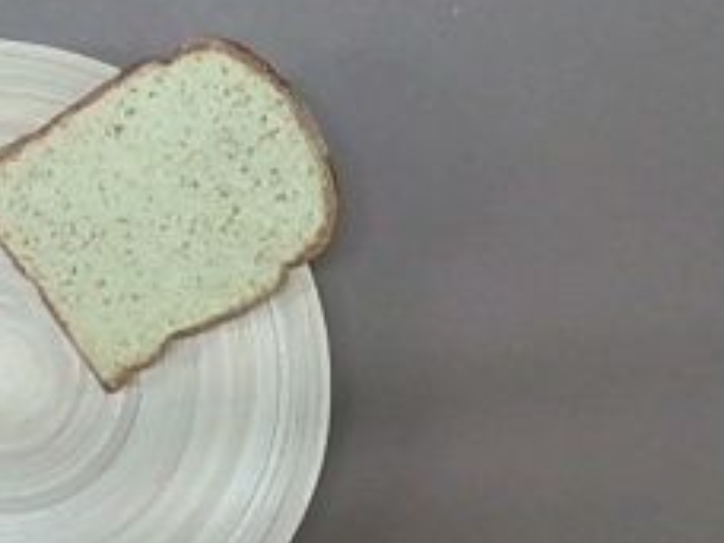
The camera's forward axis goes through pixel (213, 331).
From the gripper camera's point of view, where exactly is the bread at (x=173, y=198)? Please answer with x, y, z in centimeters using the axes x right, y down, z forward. (-1.6, -5.5, 50.7)
